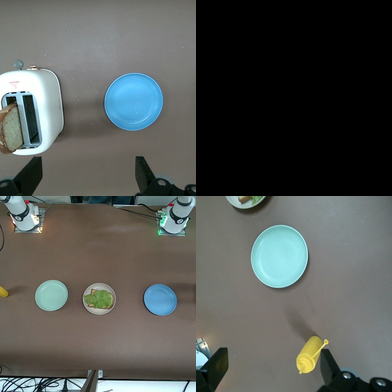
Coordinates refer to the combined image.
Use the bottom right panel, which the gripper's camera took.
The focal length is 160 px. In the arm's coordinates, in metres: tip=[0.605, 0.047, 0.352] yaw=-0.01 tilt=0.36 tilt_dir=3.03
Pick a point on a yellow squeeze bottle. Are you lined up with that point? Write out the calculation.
Yellow squeeze bottle: at (309, 359)
Where the gripper would land: (321, 304)
Offset right in the picture ≈ -0.010 m
Offset up in the picture ≈ -0.113 m
Picture right, in the arm's axes = (cos(yaw), sin(yaw)) = (cos(-0.01), sin(-0.01)) = (1.000, -0.010)
Picture up, in the arm's axes = (-sin(yaw), cos(yaw)) = (0.010, 1.000)
Move = offset right · picture right + offset up · picture up = -0.010 · (1.000, -0.010) + (-0.113) · (0.010, 1.000) = (-0.011, -0.113) m
Target = tip + move = (0.605, 0.047) + (-0.011, -0.113) = (0.594, -0.066) m
Distance to move = √((-0.011)² + (-0.113)²) = 0.114 m
Lined up (within 0.02 m)? 0.114 ≥ 0.02, so no
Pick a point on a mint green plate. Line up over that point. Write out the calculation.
Mint green plate: at (279, 256)
Where the gripper would land: (321, 304)
Offset right in the picture ≈ -0.138 m
Offset up in the picture ≈ 0.160 m
Picture right, in the arm's axes = (cos(yaw), sin(yaw)) = (cos(-0.01), sin(-0.01)) = (1.000, -0.010)
Picture up, in the arm's axes = (-sin(yaw), cos(yaw)) = (0.010, 1.000)
Move = offset right · picture right + offset up · picture up = -0.138 · (1.000, -0.010) + 0.160 · (0.010, 1.000) = (-0.136, 0.161) m
Target = tip + move = (0.605, 0.047) + (-0.136, 0.161) = (0.469, 0.208) m
Distance to move = √((-0.136)² + 0.161²) = 0.211 m
Lined up to begin with (within 0.02 m)? 0.211 ≥ 0.02, so no
